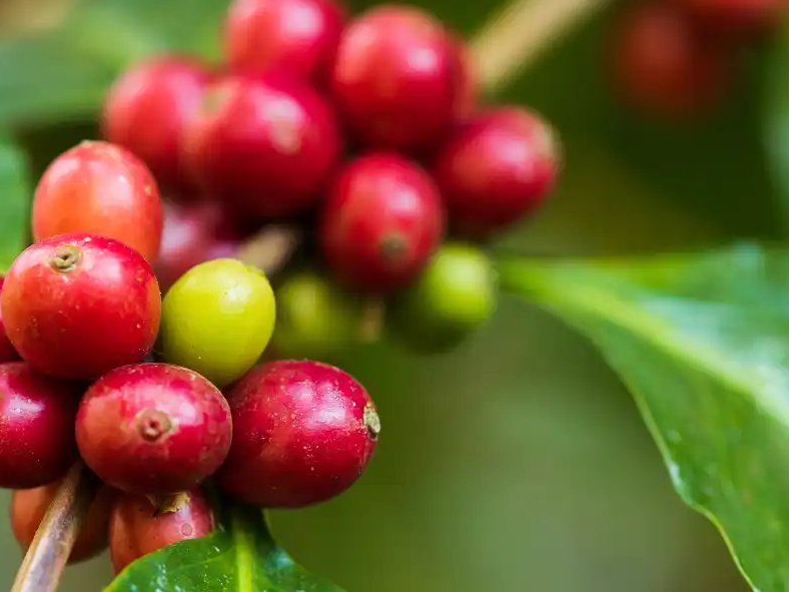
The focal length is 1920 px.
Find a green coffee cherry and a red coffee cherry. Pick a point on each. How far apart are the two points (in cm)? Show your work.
Green coffee cherry: at (218, 319), depth: about 17.9 cm
Red coffee cherry: at (81, 306), depth: about 17.0 cm
Difference across the image: about 1.2 cm
Depth difference = 17.9 - 17.0 = 0.9 cm
Distance = sqrt(difference across the image^2 + depth difference^2) = sqrt(1.2^2 + 0.9^2) = 1.5 cm
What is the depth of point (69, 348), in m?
0.173
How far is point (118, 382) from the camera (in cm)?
17.2
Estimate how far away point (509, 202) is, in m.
0.213
